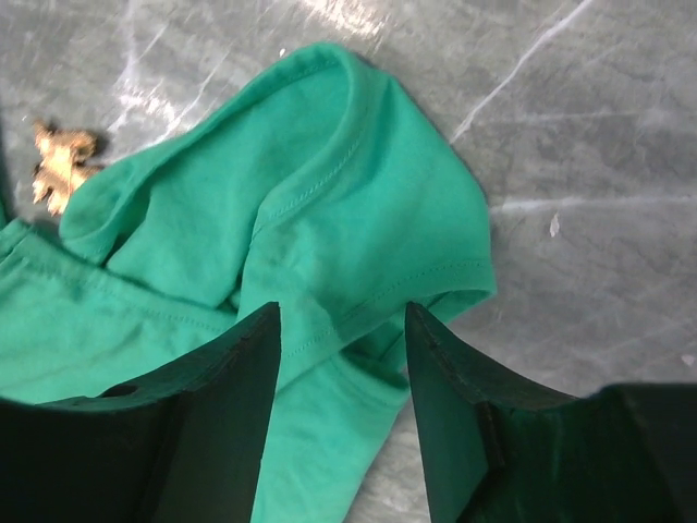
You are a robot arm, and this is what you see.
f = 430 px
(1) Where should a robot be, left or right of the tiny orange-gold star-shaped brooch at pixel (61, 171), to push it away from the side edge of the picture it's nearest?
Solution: left
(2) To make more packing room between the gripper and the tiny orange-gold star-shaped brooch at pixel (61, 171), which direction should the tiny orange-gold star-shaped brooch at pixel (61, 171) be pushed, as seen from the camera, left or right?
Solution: left
